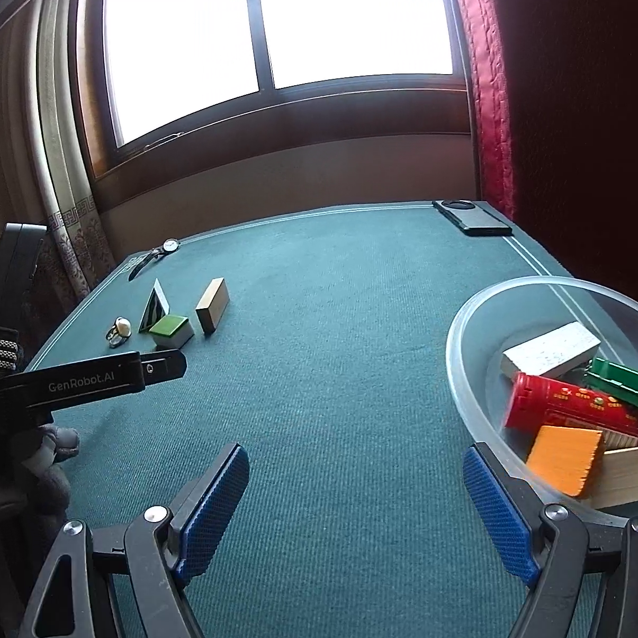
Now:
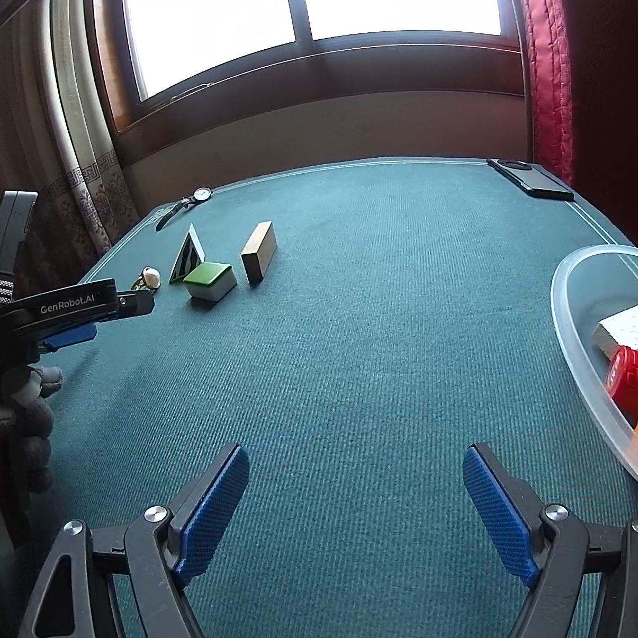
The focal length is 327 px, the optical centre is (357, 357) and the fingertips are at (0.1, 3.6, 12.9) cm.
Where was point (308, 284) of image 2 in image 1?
[251, 334]
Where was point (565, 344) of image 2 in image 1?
[453, 377]
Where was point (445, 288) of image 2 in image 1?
[365, 332]
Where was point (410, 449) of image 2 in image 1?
[320, 471]
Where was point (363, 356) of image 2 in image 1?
[289, 395]
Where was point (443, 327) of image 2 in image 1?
[358, 368]
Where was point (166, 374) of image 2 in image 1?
[134, 412]
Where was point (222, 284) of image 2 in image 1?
[181, 335]
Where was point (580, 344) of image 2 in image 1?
[465, 376]
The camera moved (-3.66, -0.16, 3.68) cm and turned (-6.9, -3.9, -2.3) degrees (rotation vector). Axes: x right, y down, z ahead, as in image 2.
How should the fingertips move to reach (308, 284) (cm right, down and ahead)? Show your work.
Match in image 1: (251, 334)
Lens distortion: too large to triangulate
Depth ≈ 24.7 cm
Right of the camera ≈ -3.8 cm
Down from the camera ≈ -5.7 cm
Offset = (right, down, depth) − fingertips = (-3.8, -5.7, 24.7) − (0.1, 3.6, 12.9) = (-3.9, -9.3, 11.8) cm
If I closed now, would that point be between the fingertips? no
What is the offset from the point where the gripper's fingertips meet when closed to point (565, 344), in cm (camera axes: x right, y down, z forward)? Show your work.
Match in image 1: (453, 377)
Lens distortion: too large to triangulate
Depth ≈ 13.6 cm
Right of the camera ≈ 10.1 cm
Down from the camera ≈ -0.6 cm
Offset = (right, down, depth) − fingertips = (10.1, -0.6, 13.6) − (0.1, 3.6, 12.9) = (10.0, -4.2, 0.7) cm
If I closed now, would that point be between the fingertips? no
